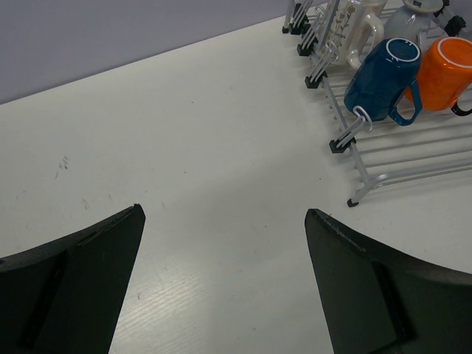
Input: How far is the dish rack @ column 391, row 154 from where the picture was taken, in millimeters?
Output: 511 millimeters
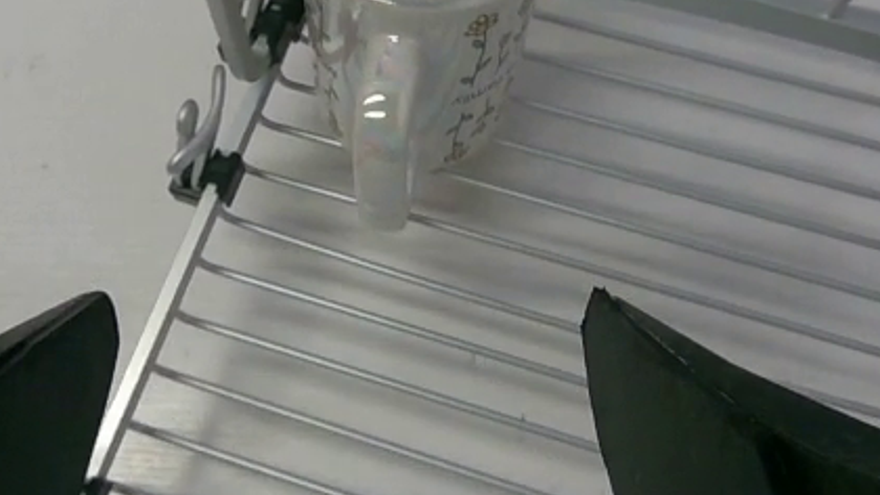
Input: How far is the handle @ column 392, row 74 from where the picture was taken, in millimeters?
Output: 271 millimeters
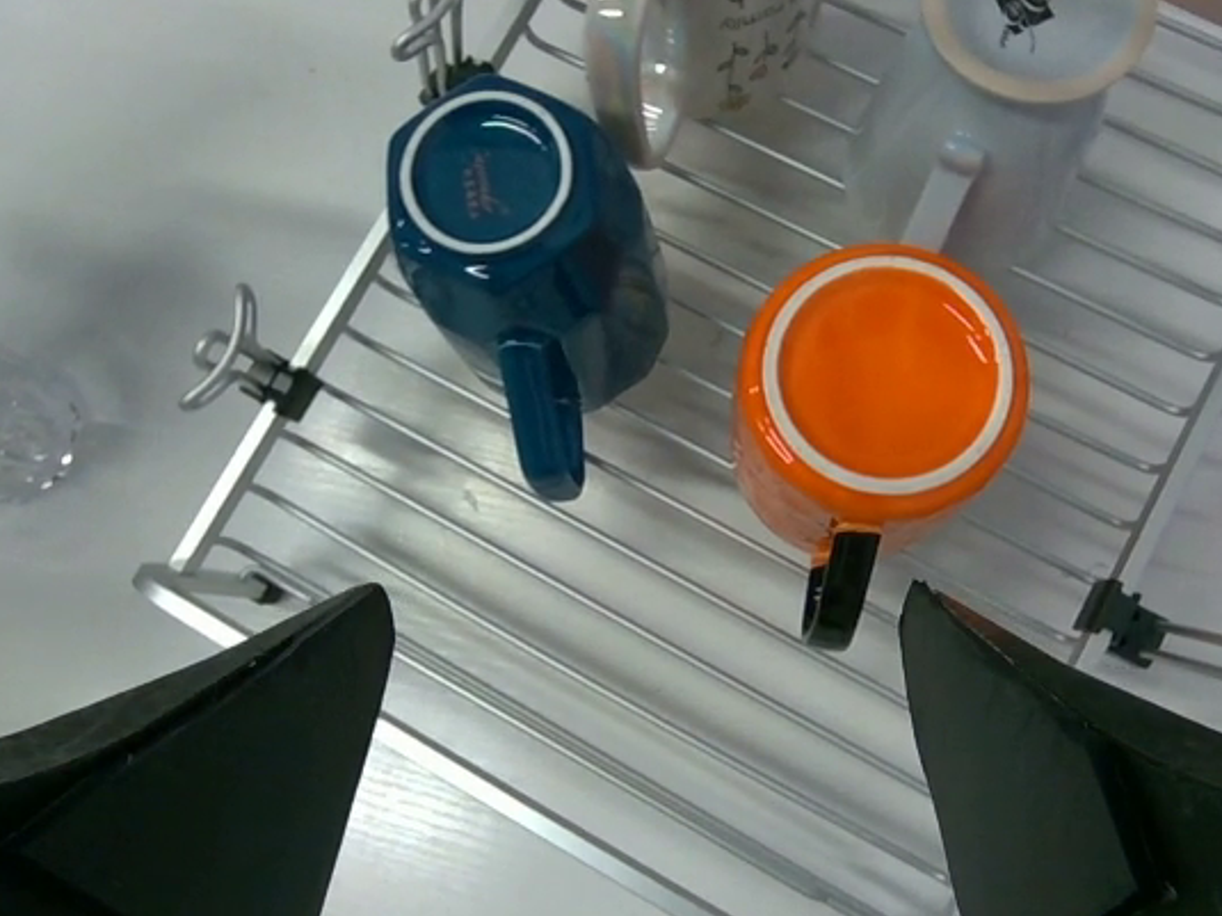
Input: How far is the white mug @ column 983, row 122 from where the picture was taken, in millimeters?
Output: 267 millimeters
